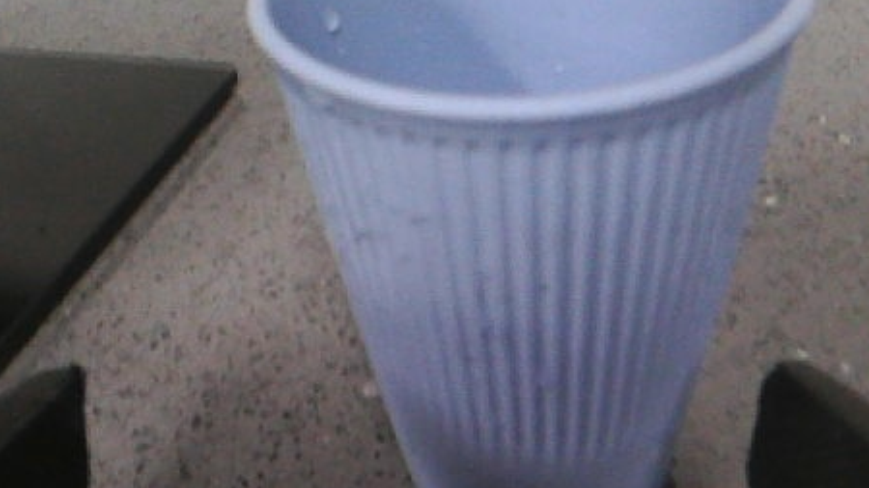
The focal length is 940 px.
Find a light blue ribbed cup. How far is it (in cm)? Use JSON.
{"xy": [532, 66], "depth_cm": 18.6}
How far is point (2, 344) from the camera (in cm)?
23.2
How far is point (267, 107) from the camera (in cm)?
33.0
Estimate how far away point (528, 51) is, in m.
0.18
